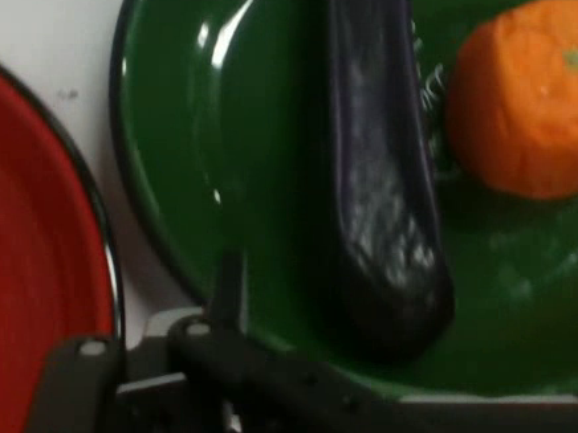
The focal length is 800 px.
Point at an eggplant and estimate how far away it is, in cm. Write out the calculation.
Location: (381, 142)
Edges: (329, 89), (418, 80)
Span in the image = √((418 - 329)² + (89 - 80)²) = 89 px
Physical span ≈ 2.9 cm
Depth = focal length × physical span / span in the image = 800 × 2.9 / 89 = 26.1 cm
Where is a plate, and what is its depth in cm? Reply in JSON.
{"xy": [222, 76], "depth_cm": 30.1}
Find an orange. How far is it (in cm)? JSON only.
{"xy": [545, 96], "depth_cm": 25.4}
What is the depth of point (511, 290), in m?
0.28
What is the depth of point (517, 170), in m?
0.27
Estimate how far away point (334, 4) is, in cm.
27.7
